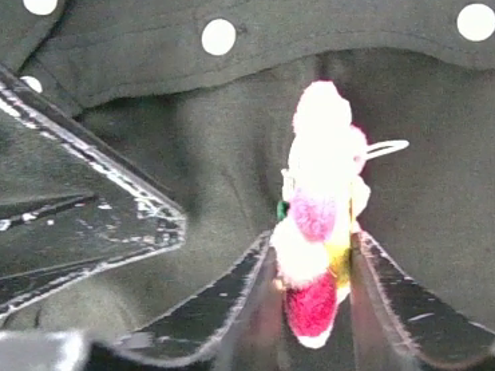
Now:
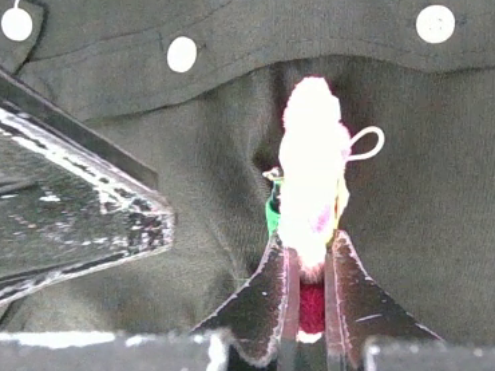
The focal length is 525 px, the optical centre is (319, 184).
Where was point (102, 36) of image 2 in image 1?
[132, 15]
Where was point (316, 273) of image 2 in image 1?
moved
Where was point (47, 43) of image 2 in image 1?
[72, 19]
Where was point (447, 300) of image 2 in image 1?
[476, 288]
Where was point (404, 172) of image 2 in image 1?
[439, 164]
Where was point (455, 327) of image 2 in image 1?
[482, 314]
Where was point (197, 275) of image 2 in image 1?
[228, 260]
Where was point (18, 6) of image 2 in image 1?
out of view
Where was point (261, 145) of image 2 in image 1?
hidden
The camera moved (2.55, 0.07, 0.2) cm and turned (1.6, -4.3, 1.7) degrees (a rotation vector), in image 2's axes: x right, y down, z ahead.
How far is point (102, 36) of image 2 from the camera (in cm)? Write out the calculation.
Match in image 1: (132, 15)
Lens distortion: small
Without the rotation = (132, 15) rotated by (-1.6, 4.3, -1.7) degrees = (172, 40)
Parallax in x = 172 - 102 = 70 px
Pixels from centre = 172 - 319 = -147 px
Depth = (focal length * move right - pixels from centre * move ahead) / parallax = (525 * 2.55 - (-147) * 0.2) / 70 = (1338.75 - (-29.4)) / 70 = 1368.15 / 70 = 19.5 cm
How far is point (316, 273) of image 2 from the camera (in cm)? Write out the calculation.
Match in image 1: it moved, so can't triangulate
Estimated depth: about 11.0 cm
